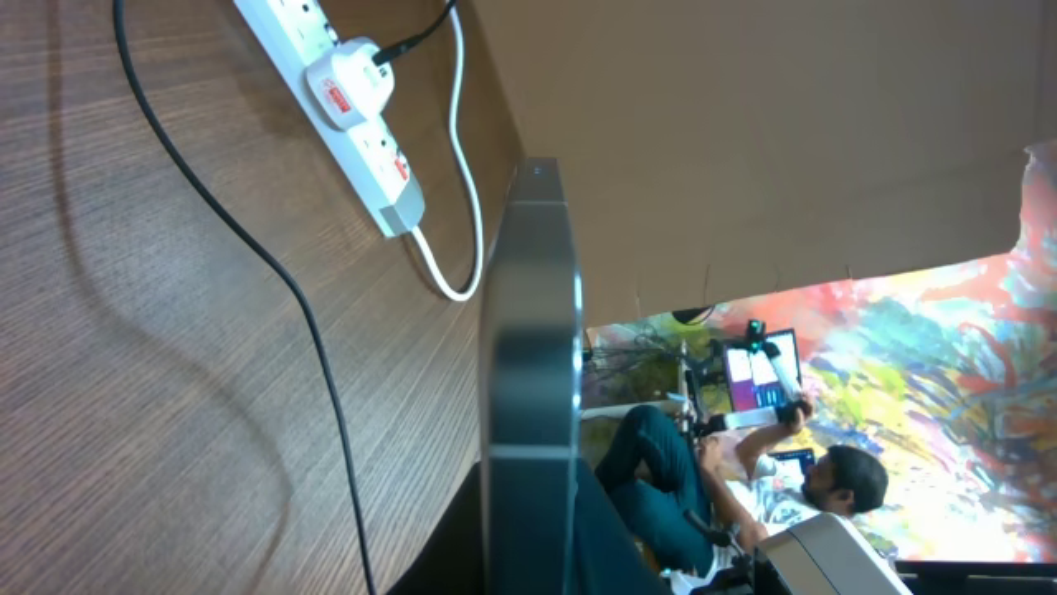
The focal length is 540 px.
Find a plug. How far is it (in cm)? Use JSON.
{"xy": [350, 83], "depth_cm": 35.9}
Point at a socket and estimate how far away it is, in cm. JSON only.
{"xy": [369, 146], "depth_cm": 41.6}
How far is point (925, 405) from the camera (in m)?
2.629
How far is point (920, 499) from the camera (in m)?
2.825
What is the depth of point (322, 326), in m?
0.375
